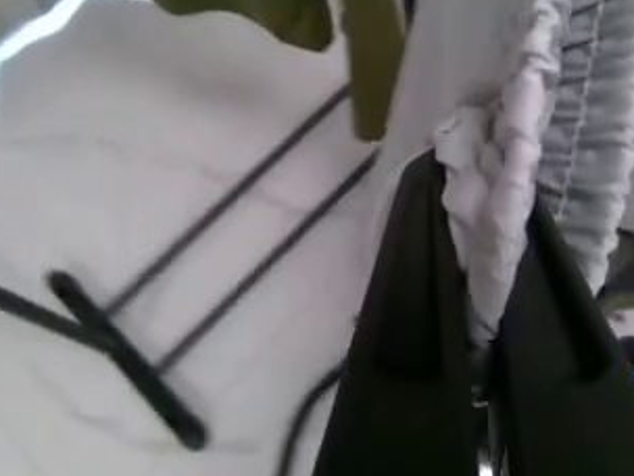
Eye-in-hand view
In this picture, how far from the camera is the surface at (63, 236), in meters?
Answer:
That's 1.280 m.
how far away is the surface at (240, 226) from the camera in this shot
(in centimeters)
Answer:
About 121.1 cm.
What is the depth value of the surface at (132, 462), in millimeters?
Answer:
1091 mm or so.
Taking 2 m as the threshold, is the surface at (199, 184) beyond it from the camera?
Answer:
No.
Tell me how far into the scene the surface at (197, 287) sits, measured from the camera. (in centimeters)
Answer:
Estimated at 118.3 cm.
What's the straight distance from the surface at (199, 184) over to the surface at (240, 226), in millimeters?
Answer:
About 124 mm.
